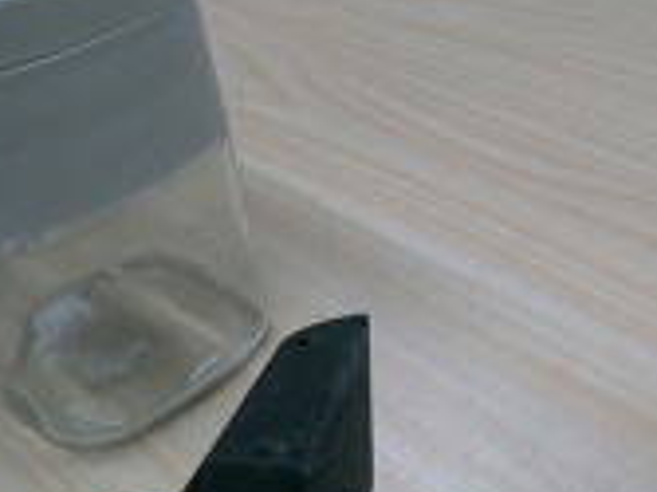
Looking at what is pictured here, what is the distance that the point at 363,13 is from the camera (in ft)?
1.38

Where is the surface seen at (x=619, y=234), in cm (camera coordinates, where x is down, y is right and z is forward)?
(-0.4, 9.4, 26.8)

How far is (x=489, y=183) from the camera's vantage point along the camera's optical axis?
0.30m

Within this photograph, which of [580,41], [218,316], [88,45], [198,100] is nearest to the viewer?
[88,45]

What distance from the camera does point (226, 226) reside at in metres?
0.23

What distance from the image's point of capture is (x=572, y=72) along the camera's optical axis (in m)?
0.35

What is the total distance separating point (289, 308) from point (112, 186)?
0.285 feet

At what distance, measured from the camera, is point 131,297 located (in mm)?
212

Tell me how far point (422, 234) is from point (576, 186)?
0.06 metres

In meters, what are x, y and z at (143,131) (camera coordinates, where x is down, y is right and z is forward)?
(-0.023, -0.037, 0.190)

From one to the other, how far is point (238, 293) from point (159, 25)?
0.07 m

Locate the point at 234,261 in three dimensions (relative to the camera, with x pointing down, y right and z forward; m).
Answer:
(0.005, -0.024, 0.232)

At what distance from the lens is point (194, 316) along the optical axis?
22.6 centimetres

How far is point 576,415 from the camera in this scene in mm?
215

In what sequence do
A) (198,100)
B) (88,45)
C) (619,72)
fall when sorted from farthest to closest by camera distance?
1. (619,72)
2. (198,100)
3. (88,45)

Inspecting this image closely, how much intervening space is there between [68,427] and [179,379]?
2.9 cm

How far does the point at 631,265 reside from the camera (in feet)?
0.84

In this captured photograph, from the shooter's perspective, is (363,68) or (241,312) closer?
(241,312)

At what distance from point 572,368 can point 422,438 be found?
0.153ft

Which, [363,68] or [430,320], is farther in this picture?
[363,68]

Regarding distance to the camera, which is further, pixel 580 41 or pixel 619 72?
pixel 580 41

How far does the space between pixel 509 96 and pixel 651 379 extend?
15.8cm

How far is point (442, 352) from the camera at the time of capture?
0.788ft
